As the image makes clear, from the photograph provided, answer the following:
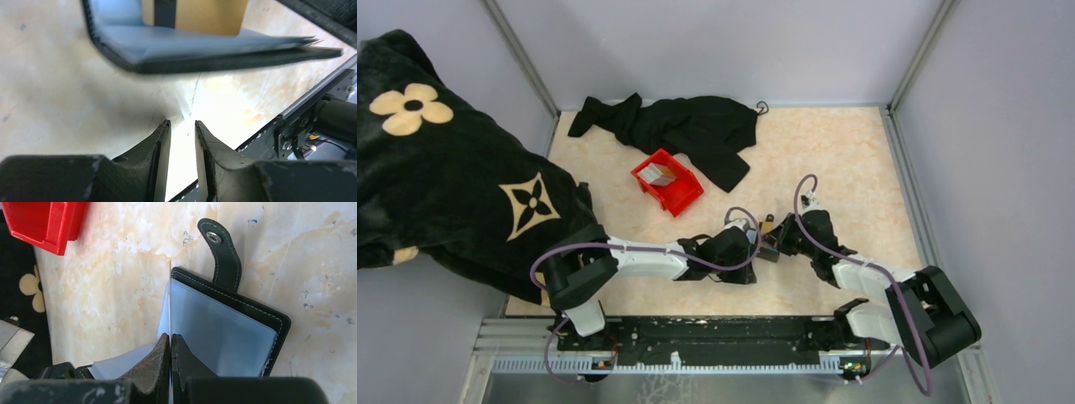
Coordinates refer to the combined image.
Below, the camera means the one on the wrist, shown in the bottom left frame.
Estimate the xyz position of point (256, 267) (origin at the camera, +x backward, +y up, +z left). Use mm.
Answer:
(-143, 23, -50)

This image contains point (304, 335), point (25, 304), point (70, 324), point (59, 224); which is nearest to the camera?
point (304, 335)

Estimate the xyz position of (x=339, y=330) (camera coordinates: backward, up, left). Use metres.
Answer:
(-0.114, -0.014, -0.084)

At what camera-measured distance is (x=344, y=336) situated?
0.113 meters

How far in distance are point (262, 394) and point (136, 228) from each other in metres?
0.224

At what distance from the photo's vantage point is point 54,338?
0.489 m

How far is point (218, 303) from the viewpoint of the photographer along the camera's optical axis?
16.1 cm

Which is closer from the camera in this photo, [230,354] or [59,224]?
[230,354]

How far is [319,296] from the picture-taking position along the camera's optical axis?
11.9cm

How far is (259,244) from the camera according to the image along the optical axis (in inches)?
5.51

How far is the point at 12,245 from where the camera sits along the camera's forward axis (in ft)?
1.559

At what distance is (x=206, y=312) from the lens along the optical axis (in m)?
0.169

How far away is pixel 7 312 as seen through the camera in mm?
442

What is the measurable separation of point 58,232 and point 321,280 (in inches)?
12.00

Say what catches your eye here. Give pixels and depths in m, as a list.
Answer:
- snap [213,237]: 0.149 m
- card holder [229,331]: 0.157 m

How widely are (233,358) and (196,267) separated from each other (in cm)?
7.5

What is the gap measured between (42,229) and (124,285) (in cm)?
16.8
